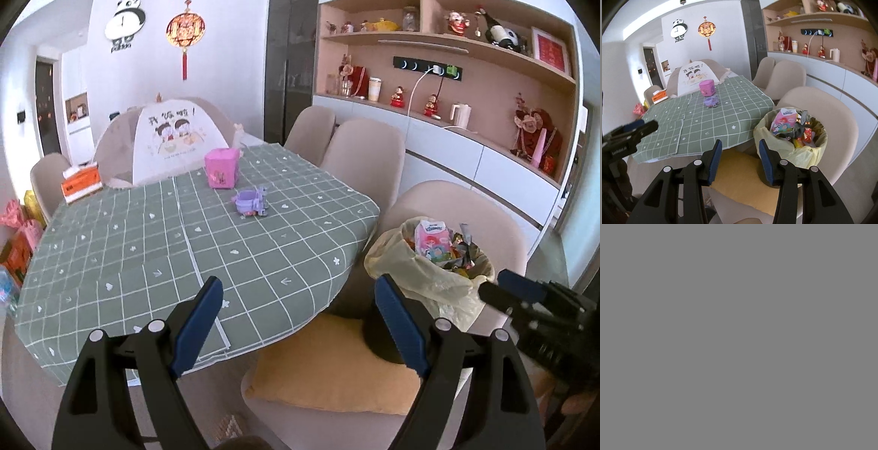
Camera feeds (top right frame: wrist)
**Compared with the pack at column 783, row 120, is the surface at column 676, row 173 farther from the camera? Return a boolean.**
False

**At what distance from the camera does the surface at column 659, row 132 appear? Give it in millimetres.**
Roughly 405 mm.

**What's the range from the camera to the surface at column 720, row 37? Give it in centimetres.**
About 182.1 cm from the camera.

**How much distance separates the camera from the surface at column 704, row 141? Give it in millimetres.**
Depth: 344 mm.

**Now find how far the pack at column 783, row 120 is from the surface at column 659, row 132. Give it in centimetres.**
The distance is about 53.5 cm.

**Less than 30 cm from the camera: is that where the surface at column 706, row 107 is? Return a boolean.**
False

